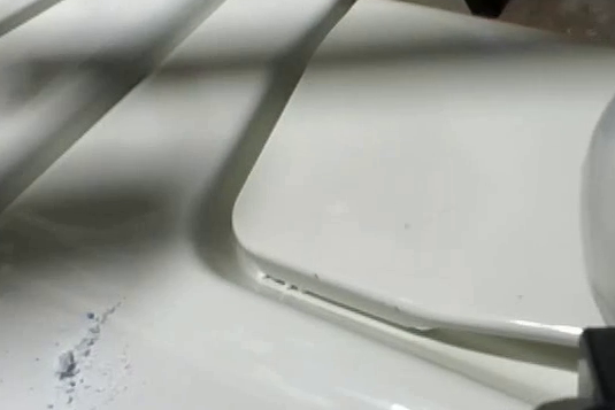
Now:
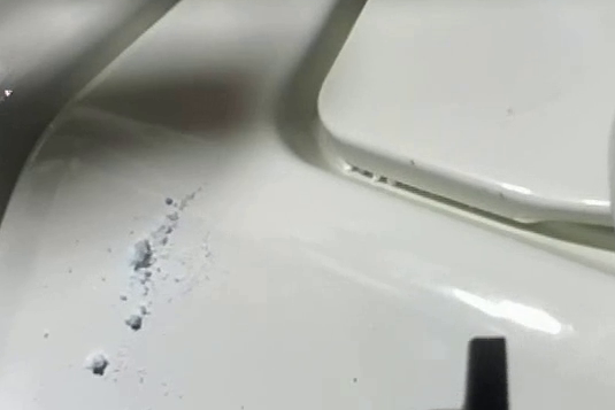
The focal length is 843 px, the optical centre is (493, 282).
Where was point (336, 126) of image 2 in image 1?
[247, 240]
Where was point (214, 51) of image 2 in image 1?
[138, 163]
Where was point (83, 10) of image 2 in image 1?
[16, 122]
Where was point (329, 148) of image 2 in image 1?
[242, 259]
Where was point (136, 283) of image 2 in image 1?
[61, 392]
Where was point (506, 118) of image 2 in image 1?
[404, 232]
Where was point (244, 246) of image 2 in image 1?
[161, 357]
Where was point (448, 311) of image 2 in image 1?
out of view
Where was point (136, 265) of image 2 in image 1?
[61, 375]
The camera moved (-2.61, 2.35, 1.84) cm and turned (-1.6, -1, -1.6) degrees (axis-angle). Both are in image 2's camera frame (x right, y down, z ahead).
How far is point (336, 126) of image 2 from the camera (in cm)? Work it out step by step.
In image 1: (247, 240)
Lens distortion: small
Corrected for the turn = (247, 240) rotated by (1.6, 1, 1.6) degrees = (264, 210)
Disparity in y = 210 - 126 = 84 px
Pixels from centre = 210 - 282 = -72 px
Depth = (focal length * move down - pixels from centre * move ahead) / disparity = (843 * 2.35 - (-72) * 1.84) / 84 = (1981.05 - (-132.48)) / 84 = 2113.53 / 84 = 25.2 cm
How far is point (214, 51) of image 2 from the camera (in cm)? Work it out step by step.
In image 1: (138, 163)
Lens distortion: small
Corrected for the turn = (138, 163) rotated by (1.6, 1, 1.6) degrees = (157, 130)
Disparity in y = 130 - 51 = 79 px
Pixels from centre = 130 - 282 = -152 px
Depth = (focal length * move down - pixels from centre * move ahead) / disparity = (843 * 2.35 - (-152) * 1.84) / 79 = (1981.05 - (-279.68)) / 79 = 2260.73 / 79 = 28.6 cm
